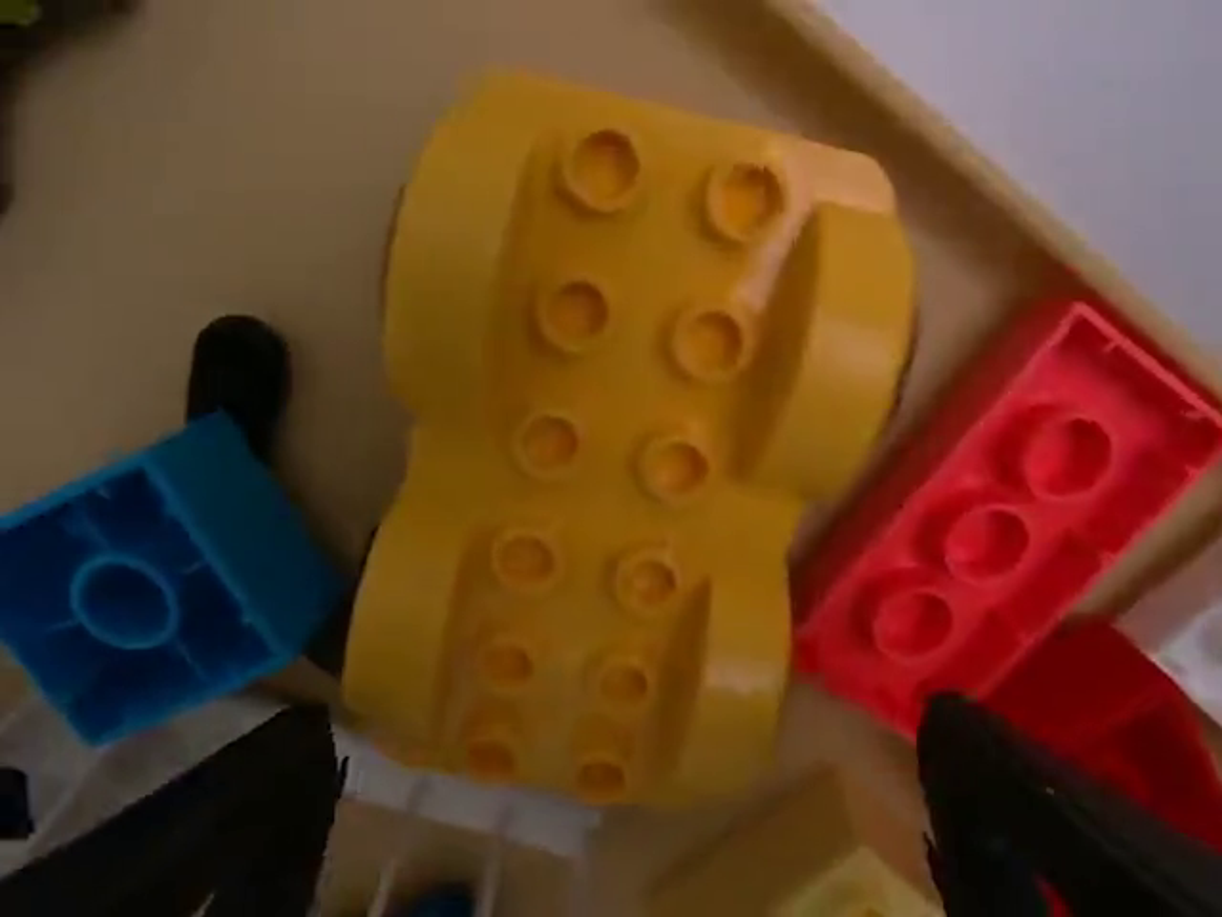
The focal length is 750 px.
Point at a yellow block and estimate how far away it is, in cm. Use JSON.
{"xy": [652, 304], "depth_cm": 8.6}
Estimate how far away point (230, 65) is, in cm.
9.7
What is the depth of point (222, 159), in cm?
10.1
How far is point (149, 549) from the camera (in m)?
0.092
